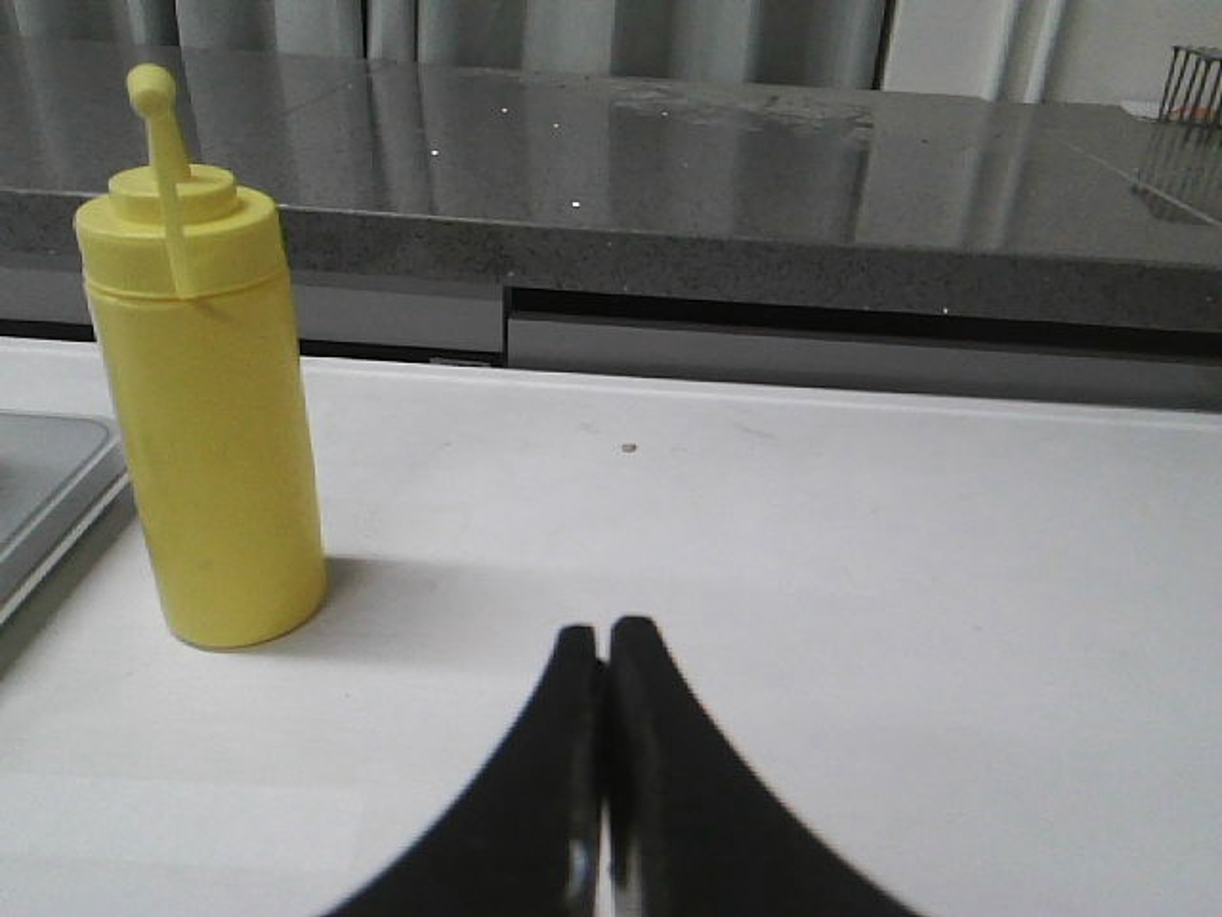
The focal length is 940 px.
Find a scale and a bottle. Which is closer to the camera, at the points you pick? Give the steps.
Scale: at (62, 463), depth ≈ 40.4 cm
Bottle: at (188, 295), depth ≈ 29.0 cm
Compare the depths: 29.0 < 40.4
Answer: bottle
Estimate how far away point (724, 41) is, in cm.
108.1
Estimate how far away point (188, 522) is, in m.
0.331
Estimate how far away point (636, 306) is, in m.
0.602
